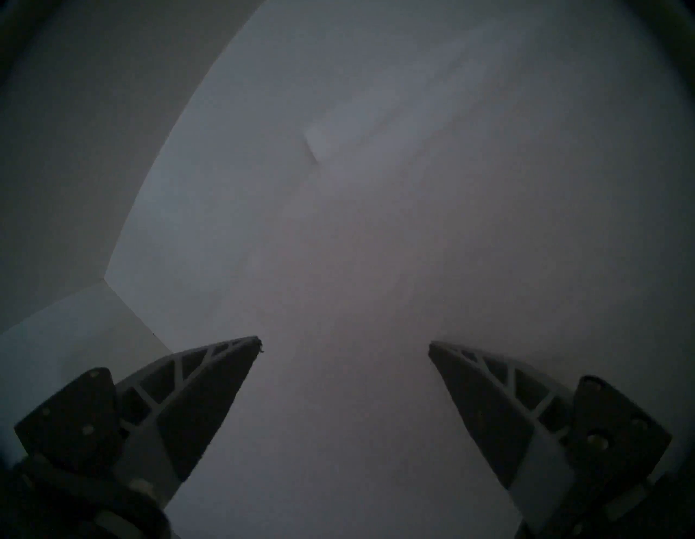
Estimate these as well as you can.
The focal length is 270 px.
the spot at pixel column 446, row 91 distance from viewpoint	11 in
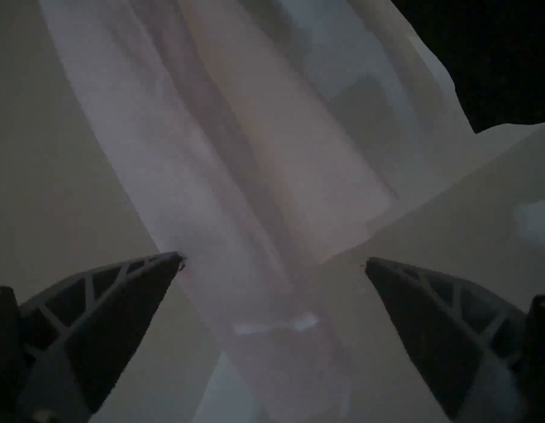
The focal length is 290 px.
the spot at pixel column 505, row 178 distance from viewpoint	19 in
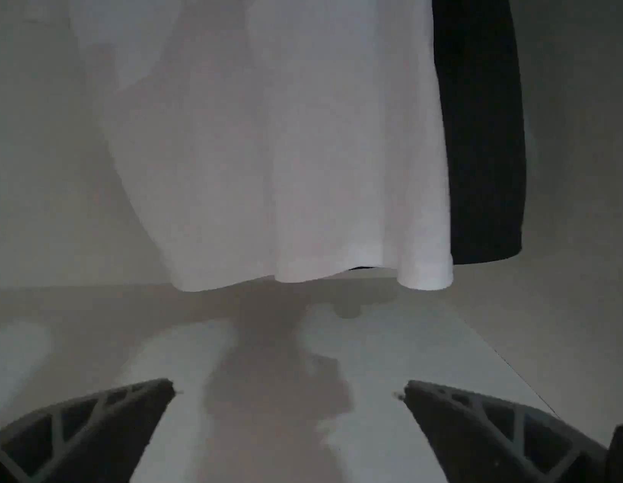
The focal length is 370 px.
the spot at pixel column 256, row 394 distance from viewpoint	16 in
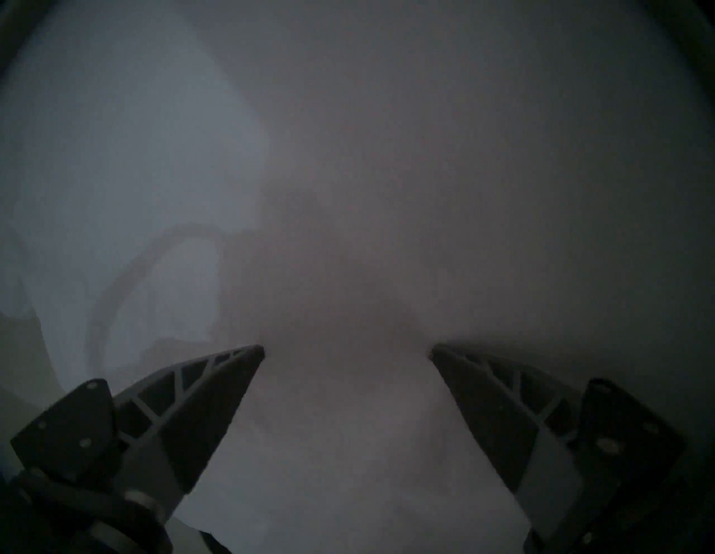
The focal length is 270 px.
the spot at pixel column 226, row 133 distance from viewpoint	6 in
